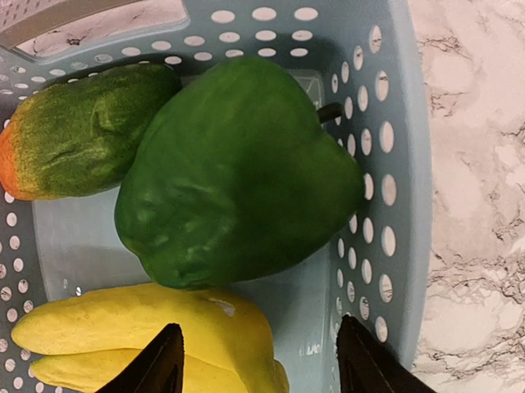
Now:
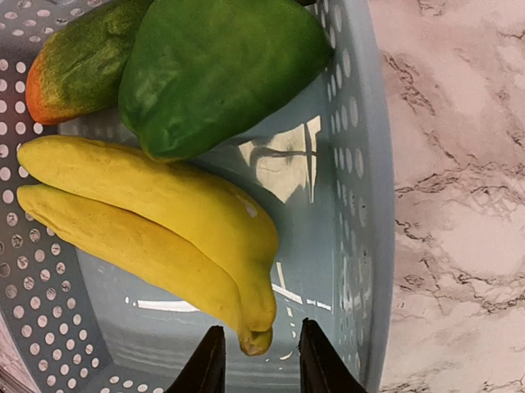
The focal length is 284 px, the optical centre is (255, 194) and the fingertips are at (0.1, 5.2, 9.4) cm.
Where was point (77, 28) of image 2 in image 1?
[59, 107]
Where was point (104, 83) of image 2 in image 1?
[92, 182]
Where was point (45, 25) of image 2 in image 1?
[19, 81]
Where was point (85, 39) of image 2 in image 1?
[70, 128]
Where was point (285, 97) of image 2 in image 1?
[312, 248]
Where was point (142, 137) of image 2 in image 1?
[145, 262]
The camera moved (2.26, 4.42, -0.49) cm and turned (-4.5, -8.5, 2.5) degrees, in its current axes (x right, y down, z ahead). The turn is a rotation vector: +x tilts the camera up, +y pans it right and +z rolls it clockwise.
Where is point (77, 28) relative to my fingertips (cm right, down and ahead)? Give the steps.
Same point in image 1: (59, 107)
Lens distortion: too large to triangulate
Depth: about 10.8 cm
Right of the camera: about -9.2 cm
Down from the camera: about -8.6 cm
From the fingertips = (right, down, depth) - fingertips = (-9.2, -8.6, 10.8) - (0.1, 5.2, 9.4) = (-9.3, -13.8, 1.4) cm
Would the fingertips close on that exact spot? no
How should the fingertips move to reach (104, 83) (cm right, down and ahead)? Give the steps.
Same point in image 1: (92, 182)
Lens distortion: too large to triangulate
Depth: about 11.9 cm
Right of the camera: about -7.5 cm
Down from the camera: about -5.5 cm
From the fingertips = (right, down, depth) - fingertips = (-7.5, -5.5, 11.9) - (0.1, 5.2, 9.4) = (-7.6, -10.7, 2.5) cm
Would the fingertips close on that exact spot? no
